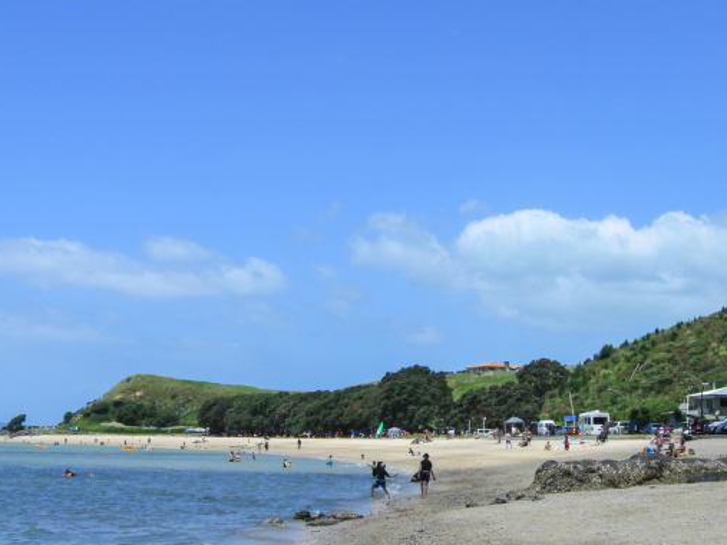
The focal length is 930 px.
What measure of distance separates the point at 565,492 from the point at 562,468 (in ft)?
5.95

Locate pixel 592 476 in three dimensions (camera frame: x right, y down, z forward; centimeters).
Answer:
(675, 601, 2671)

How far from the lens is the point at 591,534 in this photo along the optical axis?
17.1 m

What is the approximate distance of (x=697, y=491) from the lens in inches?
850

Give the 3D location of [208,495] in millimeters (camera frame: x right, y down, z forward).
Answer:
(-7391, 10832, 45985)

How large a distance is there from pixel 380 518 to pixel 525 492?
4660mm

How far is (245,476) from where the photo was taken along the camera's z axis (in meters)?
63.9

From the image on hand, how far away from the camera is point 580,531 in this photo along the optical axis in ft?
58.1

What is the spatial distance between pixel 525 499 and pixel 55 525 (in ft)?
53.0

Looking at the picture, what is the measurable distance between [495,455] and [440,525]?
4877 centimetres

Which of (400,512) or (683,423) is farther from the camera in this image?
(683,423)

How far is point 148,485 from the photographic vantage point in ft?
182

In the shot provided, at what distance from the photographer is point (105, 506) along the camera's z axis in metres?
40.6

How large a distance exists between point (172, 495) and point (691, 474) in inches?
1113

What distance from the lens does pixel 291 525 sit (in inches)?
1175

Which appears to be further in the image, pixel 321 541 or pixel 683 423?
pixel 683 423

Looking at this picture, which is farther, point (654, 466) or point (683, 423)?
point (683, 423)

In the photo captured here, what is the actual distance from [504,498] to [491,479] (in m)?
15.2

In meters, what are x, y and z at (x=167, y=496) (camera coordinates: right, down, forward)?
(-9.24, 10.72, 45.41)

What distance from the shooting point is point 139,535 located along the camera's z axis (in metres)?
28.7

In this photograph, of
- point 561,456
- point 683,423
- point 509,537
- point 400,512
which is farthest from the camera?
point 683,423

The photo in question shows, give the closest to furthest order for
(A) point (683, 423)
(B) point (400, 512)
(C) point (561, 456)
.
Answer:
(B) point (400, 512) → (C) point (561, 456) → (A) point (683, 423)

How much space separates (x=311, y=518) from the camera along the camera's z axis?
101ft
